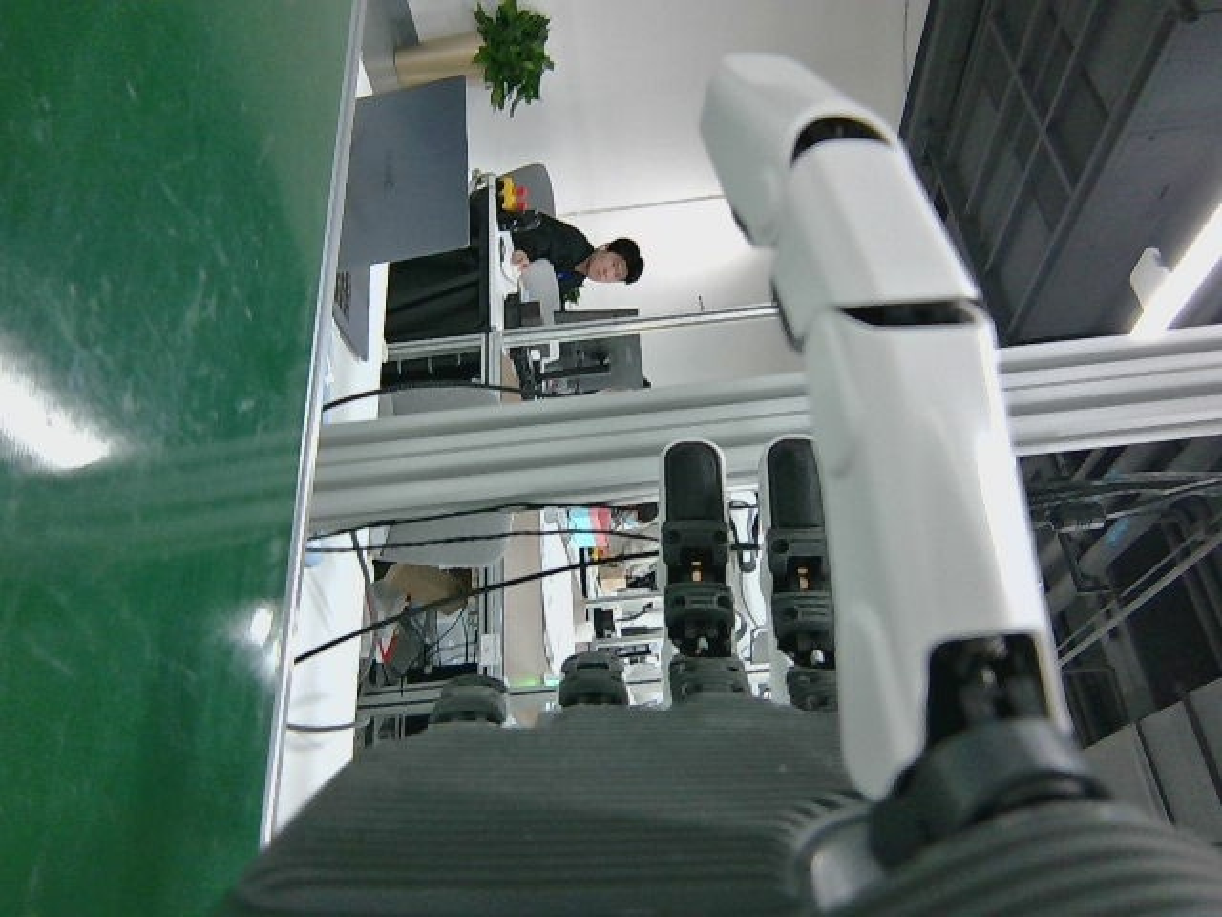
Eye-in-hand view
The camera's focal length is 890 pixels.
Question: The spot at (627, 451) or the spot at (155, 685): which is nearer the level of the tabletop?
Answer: spot at (155, 685)

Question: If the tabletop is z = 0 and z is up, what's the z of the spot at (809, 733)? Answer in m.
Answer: 0.154

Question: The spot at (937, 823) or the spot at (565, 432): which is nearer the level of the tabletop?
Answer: spot at (565, 432)

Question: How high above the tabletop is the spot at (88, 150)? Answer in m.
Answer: 0.000

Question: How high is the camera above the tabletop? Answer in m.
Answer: 0.130

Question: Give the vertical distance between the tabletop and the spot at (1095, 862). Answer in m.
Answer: 0.191

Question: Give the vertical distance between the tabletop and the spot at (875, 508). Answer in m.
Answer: 0.170

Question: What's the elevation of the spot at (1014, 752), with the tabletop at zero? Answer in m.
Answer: 0.168

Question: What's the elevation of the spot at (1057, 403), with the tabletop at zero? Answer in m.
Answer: 0.395

